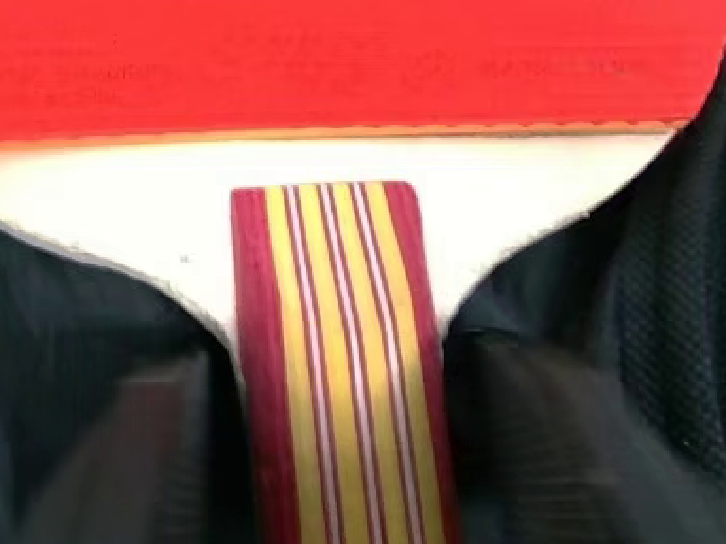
the spot at (670, 371) distance from viewpoint (centimetres): 11
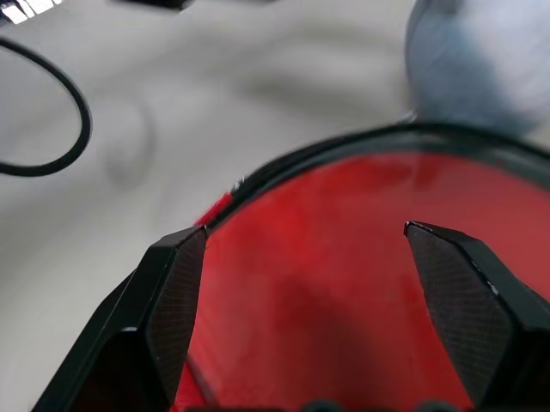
the spot at (198, 241) distance from viewpoint (centimetres): 10
